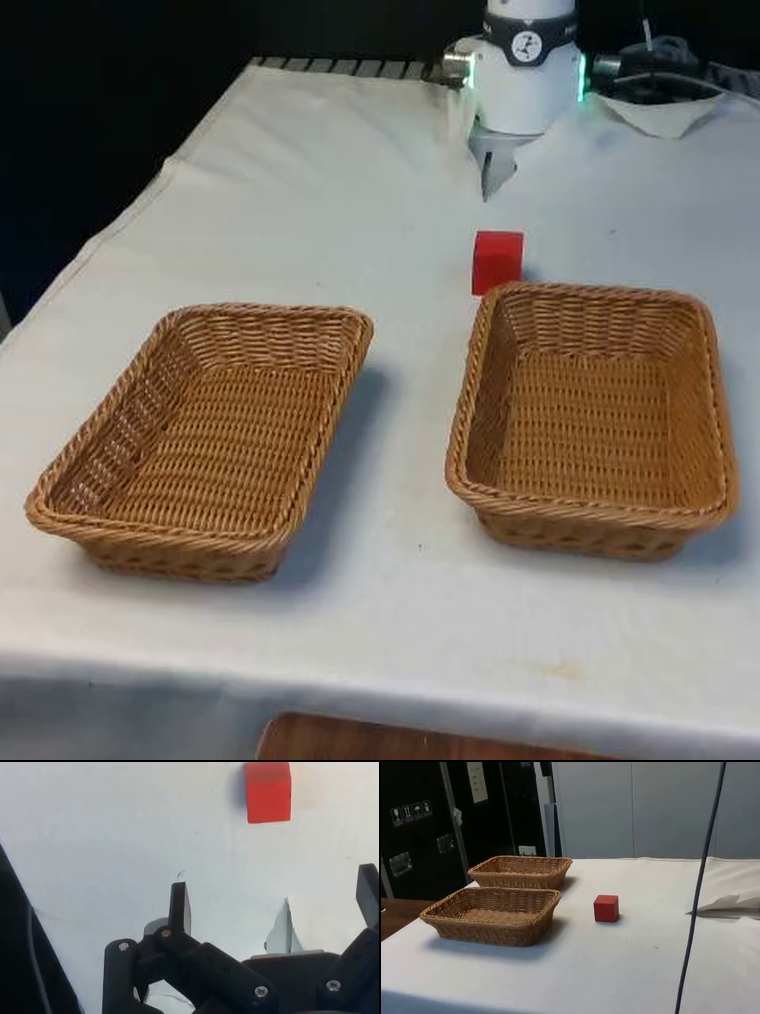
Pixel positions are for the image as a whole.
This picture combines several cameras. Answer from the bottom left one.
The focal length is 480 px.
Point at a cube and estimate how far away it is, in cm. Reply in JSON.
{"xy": [268, 791], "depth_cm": 52.2}
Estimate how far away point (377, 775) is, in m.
0.559
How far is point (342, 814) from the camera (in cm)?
59.7
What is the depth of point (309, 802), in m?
0.585
